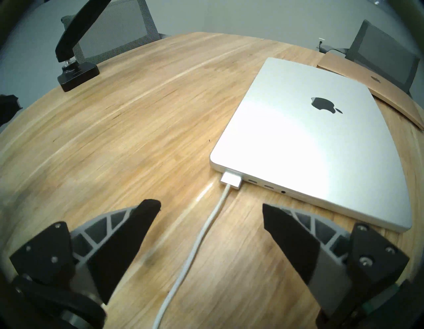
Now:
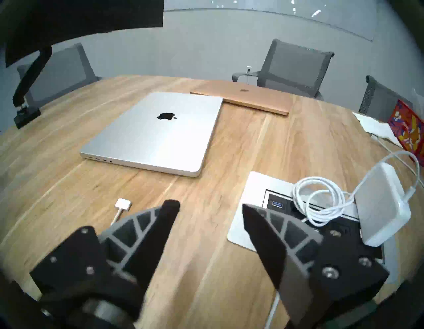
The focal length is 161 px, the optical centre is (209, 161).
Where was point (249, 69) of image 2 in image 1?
[321, 41]
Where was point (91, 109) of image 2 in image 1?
[180, 73]
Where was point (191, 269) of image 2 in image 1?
out of view
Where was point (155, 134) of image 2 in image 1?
[332, 138]
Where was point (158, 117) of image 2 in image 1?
[314, 105]
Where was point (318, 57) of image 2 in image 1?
[408, 56]
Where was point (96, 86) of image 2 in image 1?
[171, 42]
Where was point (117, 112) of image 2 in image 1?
[227, 83]
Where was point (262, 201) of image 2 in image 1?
out of view
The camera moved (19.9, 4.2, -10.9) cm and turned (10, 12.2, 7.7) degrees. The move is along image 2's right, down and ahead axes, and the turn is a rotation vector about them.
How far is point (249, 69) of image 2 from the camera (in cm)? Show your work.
Same point in image 1: (321, 41)
Lens distortion: too large to triangulate
Depth by eye ~ 204.5 cm
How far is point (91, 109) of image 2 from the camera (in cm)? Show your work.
Same point in image 1: (180, 73)
Lens distortion: too large to triangulate
Depth by eye ~ 42.8 cm
